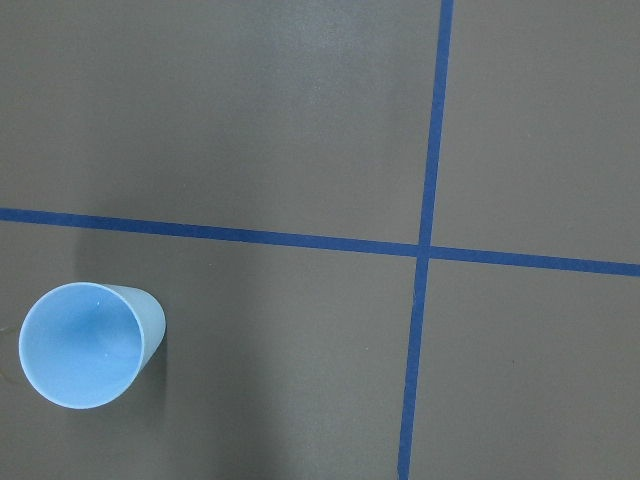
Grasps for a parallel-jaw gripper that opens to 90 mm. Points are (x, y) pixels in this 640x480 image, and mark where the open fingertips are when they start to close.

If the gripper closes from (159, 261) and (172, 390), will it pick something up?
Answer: No

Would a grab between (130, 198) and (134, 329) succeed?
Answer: No

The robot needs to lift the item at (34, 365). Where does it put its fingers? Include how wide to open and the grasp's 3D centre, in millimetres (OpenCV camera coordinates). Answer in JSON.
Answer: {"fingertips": [[67, 276], [131, 394]], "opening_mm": 90, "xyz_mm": [-148, 66, 310]}

